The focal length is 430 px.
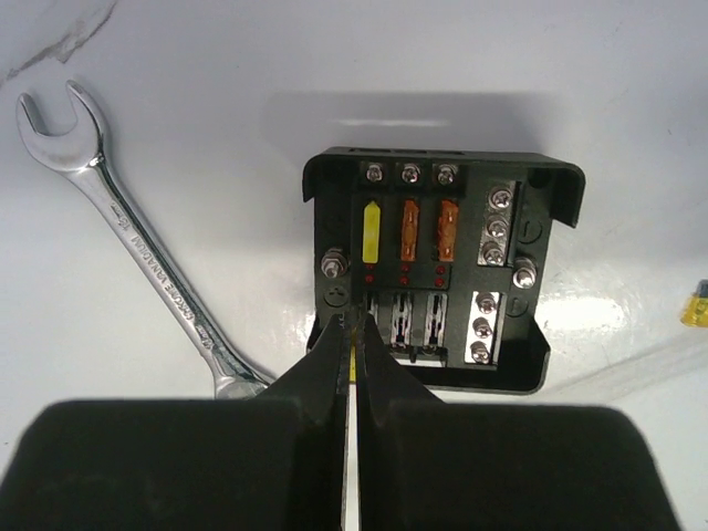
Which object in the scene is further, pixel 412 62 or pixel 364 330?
pixel 412 62

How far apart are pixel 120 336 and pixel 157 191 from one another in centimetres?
7.5

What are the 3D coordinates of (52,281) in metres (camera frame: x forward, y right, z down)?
(0.198, -0.139, 0.006)

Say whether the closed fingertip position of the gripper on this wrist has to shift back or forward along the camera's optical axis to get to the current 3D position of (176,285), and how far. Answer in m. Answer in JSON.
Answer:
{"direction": "forward", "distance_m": 0.040}

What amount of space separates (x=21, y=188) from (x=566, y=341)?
0.244 metres

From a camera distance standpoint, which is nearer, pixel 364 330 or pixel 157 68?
pixel 364 330

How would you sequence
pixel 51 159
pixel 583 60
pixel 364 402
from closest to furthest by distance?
pixel 364 402
pixel 583 60
pixel 51 159

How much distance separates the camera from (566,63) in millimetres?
150

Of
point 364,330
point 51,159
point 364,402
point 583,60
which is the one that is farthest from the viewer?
point 51,159

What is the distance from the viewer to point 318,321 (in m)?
0.168

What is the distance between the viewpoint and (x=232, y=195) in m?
0.177

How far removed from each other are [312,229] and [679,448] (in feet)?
0.652

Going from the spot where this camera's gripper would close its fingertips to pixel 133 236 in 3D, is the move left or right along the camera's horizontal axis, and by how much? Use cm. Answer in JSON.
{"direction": "left", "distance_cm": 8.8}

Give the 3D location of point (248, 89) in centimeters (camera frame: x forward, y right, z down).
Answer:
(16.2, -4.0, -6.7)

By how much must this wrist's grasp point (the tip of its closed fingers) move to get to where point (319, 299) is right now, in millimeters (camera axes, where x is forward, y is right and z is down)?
(16, -7, -6)

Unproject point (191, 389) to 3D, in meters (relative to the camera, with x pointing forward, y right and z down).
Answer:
(0.212, -0.080, 0.060)

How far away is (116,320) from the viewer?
0.202 metres

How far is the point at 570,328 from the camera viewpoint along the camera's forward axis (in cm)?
18.5

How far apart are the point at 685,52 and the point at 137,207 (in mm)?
213

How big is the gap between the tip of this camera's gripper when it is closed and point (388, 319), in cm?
2.3

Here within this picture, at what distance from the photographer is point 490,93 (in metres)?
0.156

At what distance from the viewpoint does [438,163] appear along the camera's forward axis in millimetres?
139

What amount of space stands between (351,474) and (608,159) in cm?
14.3

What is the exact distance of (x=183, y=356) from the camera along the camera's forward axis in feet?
0.674

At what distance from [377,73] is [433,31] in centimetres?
2.3

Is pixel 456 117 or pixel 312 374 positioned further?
pixel 456 117

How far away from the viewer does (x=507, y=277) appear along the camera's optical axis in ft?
0.500
